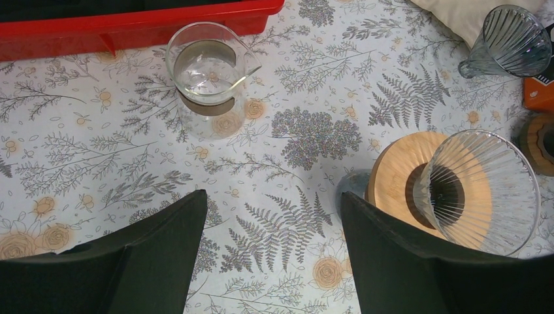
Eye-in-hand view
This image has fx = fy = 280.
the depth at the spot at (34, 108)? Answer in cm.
33.9cm.
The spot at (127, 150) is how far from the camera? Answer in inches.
13.7in.
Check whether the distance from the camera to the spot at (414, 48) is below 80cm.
Yes.
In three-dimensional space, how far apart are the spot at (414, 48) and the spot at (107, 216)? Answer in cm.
50.6cm.
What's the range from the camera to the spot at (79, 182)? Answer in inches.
13.1in.
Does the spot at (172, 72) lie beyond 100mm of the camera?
Yes.
